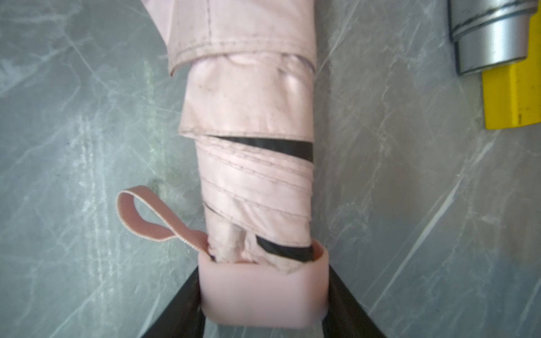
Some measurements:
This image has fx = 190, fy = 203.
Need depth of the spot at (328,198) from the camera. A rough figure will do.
The distance from the camera to the spot at (328,198) is 11 cm.

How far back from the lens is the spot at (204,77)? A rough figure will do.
The range from the camera to the spot at (204,77) is 6 cm.

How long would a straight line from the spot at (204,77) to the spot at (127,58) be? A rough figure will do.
The distance separating the spot at (204,77) and the spot at (127,58) is roughly 6 cm.

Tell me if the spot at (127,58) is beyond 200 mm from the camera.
No

